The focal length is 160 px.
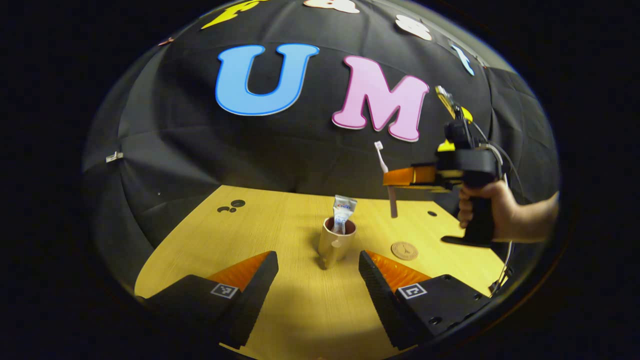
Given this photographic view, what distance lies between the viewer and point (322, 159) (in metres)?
0.56

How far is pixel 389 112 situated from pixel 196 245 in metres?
0.74

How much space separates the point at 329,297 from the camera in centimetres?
24.2

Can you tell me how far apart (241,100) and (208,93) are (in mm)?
143

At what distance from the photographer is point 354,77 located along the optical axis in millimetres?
389

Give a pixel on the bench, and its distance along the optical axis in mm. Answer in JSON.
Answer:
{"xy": [280, 220], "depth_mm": 473}

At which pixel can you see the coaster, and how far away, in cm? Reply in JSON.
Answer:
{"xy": [404, 250], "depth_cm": 38.4}

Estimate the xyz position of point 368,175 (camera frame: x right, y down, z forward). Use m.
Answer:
(0.194, -0.037, 0.605)

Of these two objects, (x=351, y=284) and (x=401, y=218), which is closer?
(x=351, y=284)

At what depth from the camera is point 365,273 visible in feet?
0.38

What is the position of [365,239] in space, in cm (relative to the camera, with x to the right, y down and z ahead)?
(13.5, 18.6, 43.1)

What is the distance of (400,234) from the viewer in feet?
1.52

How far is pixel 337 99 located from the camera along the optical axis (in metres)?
0.43

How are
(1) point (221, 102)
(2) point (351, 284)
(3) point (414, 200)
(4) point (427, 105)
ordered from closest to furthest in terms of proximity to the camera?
(2) point (351, 284) < (1) point (221, 102) < (4) point (427, 105) < (3) point (414, 200)

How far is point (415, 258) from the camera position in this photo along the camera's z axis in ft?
1.15

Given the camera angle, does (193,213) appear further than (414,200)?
No

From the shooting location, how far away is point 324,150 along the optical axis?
0.54m

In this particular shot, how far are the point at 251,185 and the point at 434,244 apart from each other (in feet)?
2.41

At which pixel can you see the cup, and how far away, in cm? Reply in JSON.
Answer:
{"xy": [336, 241], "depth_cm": 29.1}
